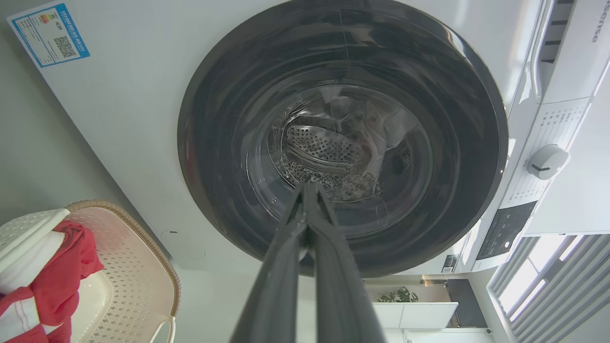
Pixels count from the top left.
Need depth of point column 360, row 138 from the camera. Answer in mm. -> 361
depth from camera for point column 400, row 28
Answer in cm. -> 24.6
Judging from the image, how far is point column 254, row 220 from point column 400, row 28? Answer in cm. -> 35.5
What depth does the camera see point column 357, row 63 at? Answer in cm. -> 27.6
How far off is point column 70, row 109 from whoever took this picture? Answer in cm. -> 34.3
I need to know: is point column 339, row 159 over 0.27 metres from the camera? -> Yes.
